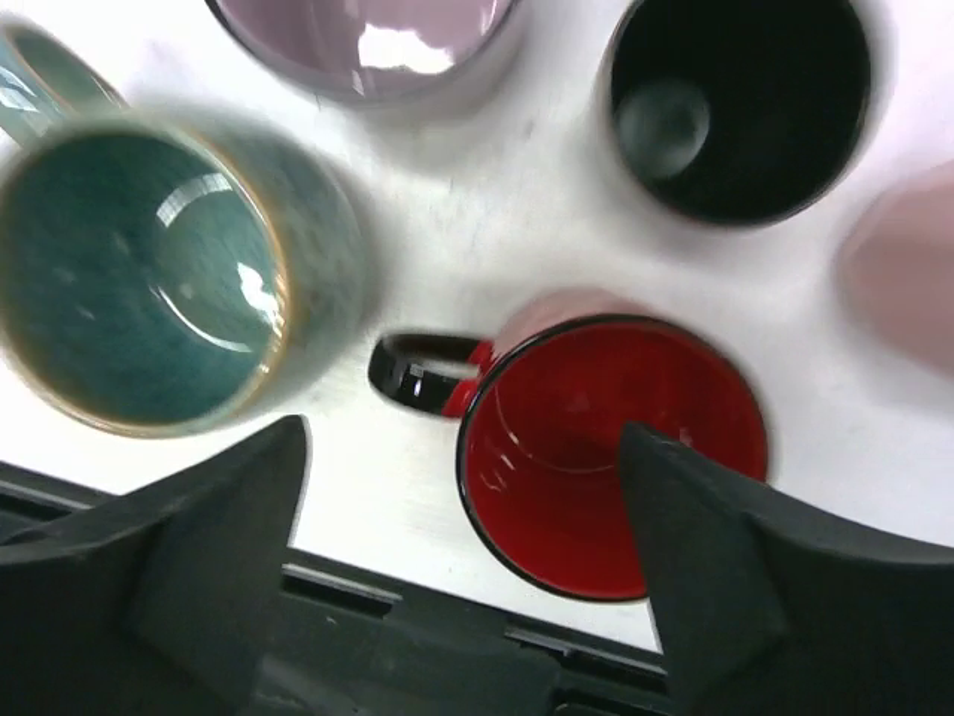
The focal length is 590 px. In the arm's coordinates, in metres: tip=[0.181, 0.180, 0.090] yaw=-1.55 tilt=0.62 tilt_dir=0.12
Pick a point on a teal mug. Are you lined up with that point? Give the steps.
Teal mug: pixel (187, 261)
Going straight down, the gripper lands at: (480, 348)
Error right in the picture ≈ -0.114 m
Error up in the picture ≈ 0.034 m
Picture right, in the arm's axes = (cos(yaw), sin(yaw)) = (cos(-1.55), sin(-1.55)) = (0.021, -1.000)
Picture up, in the arm's axes = (-sin(yaw), cos(yaw)) = (1.000, 0.021)
Move = error right × picture right + error up × picture up = -0.114 × (0.021, -1.000) + 0.034 × (1.000, 0.021) = (0.032, 0.115) m
New position = tip + move = (0.181, 0.180) + (0.032, 0.115) = (0.213, 0.295) m
Distance to move = √(0.032² + 0.115²) = 0.119 m
Lined up (within 0.02 m)? 0.119 ≥ 0.02, so no
